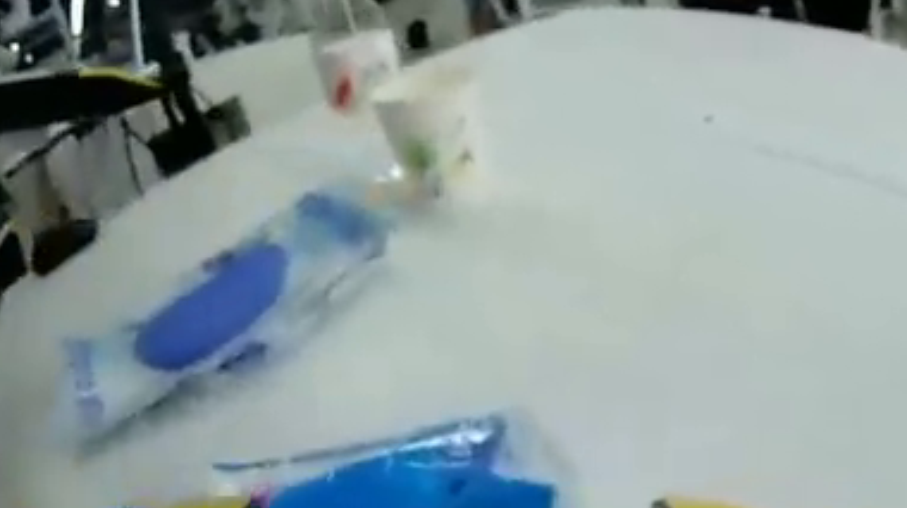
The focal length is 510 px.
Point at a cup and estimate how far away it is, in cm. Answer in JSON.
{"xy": [428, 103], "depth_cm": 27.0}
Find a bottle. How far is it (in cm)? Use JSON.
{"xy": [354, 39], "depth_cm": 31.0}
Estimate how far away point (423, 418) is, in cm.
18.9
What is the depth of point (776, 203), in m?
0.25
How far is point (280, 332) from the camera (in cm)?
23.5
